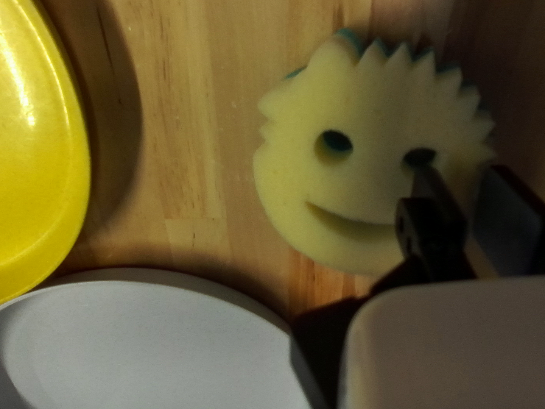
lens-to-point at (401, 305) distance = 7.5 centimetres
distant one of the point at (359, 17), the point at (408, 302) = the point at (359, 17)
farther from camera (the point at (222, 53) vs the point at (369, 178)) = the point at (222, 53)
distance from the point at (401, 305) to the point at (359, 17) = 13.9 centimetres
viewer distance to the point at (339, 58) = 13.7 centimetres
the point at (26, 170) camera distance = 21.4 centimetres
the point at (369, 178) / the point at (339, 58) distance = 4.7 centimetres
